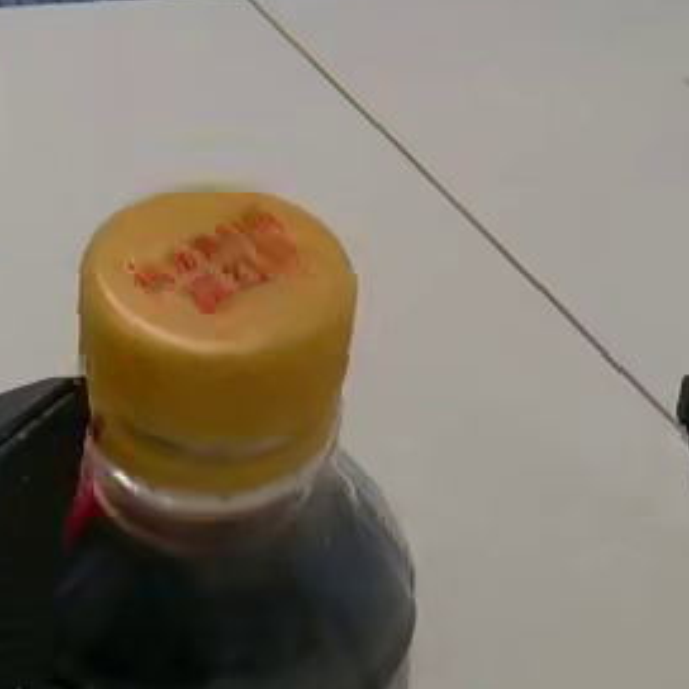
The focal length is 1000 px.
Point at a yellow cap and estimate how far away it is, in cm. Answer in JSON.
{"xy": [221, 295], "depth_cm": 9.9}
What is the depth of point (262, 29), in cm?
53.8
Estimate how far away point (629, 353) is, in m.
0.344
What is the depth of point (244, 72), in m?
0.494
